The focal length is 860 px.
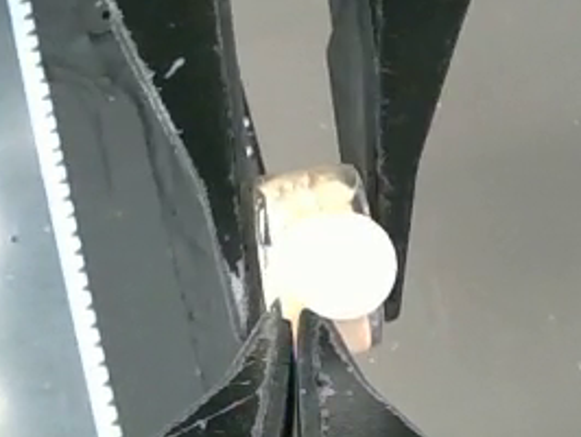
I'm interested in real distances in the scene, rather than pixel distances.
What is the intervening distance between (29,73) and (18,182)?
0.220ft

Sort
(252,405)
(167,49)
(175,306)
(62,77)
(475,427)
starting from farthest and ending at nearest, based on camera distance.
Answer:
(62,77), (175,306), (475,427), (167,49), (252,405)

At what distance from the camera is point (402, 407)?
44.4cm

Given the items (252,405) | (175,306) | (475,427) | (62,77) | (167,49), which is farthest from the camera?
(62,77)

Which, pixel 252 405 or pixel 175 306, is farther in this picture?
pixel 175 306

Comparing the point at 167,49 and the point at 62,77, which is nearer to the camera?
the point at 167,49

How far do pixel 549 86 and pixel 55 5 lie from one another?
0.30 metres

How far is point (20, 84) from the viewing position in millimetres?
526

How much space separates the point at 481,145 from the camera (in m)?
0.45

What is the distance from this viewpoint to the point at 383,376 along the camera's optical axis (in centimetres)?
44.9

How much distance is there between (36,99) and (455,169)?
9.99 inches

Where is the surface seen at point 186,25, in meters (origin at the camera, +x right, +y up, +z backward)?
(-0.016, 0.029, -0.130)

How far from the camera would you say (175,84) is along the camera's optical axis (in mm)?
138

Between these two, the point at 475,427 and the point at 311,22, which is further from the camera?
the point at 311,22

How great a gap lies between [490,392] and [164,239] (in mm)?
195

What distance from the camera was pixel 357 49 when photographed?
150 mm

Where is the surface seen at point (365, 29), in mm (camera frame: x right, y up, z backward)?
(13, 31, -142)

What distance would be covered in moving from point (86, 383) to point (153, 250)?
84mm

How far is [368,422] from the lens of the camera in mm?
96

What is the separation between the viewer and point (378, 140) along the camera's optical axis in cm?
14.8

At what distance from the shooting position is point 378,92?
0.466 feet

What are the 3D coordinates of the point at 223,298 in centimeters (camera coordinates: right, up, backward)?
(-3.6, -4.4, -47.1)

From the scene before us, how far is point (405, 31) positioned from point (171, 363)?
0.37m
